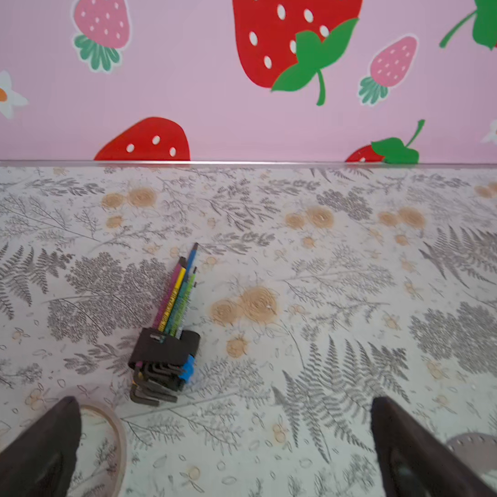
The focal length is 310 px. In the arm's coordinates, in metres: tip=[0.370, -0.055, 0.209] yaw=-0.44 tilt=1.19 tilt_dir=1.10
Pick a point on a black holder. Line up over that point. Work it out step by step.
Black holder: pixel (163, 354)
Where the gripper would land: (206, 484)
Offset right in the picture: about -0.043 m
Offset up in the picture: about 0.088 m
Picture right, in the arm's axes = (cos(yaw), sin(yaw)) = (cos(-0.44), sin(-0.44)) = (0.905, -0.426)
Picture up, in the arm's axes = (-sin(yaw), cos(yaw)) = (0.426, 0.905)
Move = offset right * picture right + offset up * picture up = -0.043 * (0.905, -0.426) + 0.088 * (0.426, 0.905) = (-0.001, 0.098) m
Goal = tip + move = (0.370, -0.055) + (-0.001, 0.098) = (0.369, 0.043) m
Length of the move = sqrt((-0.001)^2 + 0.098^2) = 0.098 m
Lined up to begin with (within 0.02 m)? 0.098 >= 0.02, so no
